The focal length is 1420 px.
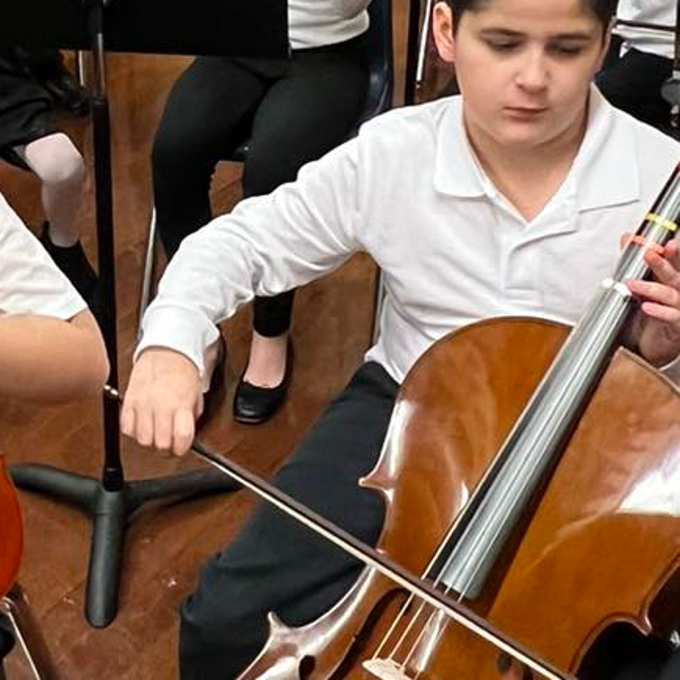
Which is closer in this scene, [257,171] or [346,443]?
[346,443]

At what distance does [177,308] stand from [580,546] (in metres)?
0.48

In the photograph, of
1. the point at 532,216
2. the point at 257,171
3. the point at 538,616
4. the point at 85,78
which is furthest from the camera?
the point at 85,78

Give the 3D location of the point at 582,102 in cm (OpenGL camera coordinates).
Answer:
(28, 28, -165)

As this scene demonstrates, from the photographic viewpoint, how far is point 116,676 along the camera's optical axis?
79.5 inches

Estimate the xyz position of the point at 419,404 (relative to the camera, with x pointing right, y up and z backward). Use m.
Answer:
(0.08, -0.06, -1.50)

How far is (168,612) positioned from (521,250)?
830mm

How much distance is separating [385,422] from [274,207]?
0.30 m

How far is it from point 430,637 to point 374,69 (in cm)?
156

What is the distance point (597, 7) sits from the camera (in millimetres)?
1588

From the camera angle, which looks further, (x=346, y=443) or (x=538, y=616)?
(x=346, y=443)

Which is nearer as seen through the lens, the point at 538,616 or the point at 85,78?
the point at 538,616

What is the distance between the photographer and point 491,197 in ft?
5.45

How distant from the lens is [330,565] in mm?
1606

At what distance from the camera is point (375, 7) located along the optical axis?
8.94ft

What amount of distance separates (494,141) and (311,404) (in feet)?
3.37

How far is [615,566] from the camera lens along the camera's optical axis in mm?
1367

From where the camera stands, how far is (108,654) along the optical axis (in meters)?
2.05

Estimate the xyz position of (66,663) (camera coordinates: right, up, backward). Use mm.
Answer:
(-386, -452, -2033)

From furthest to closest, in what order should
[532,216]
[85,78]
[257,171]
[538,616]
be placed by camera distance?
1. [85,78]
2. [257,171]
3. [532,216]
4. [538,616]

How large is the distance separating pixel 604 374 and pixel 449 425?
17 cm

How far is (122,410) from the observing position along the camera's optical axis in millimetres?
1399

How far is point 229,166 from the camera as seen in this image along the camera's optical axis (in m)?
3.43
